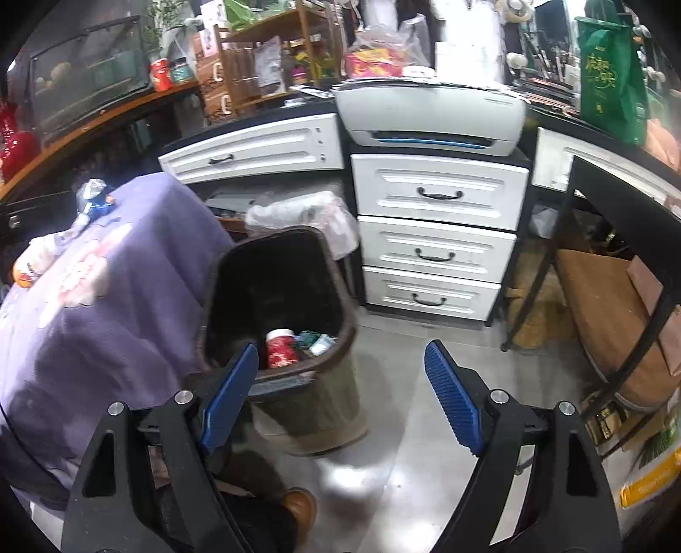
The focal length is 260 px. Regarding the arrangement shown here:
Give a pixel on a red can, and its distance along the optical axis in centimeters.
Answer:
(281, 351), 52.1 centimeters

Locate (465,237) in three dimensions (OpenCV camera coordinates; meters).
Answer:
(0.323, -0.095, 0.622)

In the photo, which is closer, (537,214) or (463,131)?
(463,131)

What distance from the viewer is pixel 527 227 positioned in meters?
0.544

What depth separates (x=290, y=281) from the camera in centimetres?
54.2

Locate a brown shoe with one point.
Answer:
(302,511)

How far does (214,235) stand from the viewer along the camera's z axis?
43.8 cm

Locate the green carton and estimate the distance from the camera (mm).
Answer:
[313,340], 558 mm

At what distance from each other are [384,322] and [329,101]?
29.04 inches

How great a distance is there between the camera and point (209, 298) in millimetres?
365

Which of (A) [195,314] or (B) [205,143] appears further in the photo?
(B) [205,143]

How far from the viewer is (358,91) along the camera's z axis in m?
0.442

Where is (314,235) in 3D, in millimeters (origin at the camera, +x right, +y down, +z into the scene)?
(-46, -68, 457)

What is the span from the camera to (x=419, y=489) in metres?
0.495

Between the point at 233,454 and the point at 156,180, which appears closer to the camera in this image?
the point at 156,180

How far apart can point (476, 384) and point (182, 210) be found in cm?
41.2

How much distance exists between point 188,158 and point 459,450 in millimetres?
1275

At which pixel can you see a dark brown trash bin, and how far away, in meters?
[345,336], 0.285 meters

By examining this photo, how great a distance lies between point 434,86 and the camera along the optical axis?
0.380 meters

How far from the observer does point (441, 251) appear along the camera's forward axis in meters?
0.678

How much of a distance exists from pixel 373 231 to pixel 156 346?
601mm
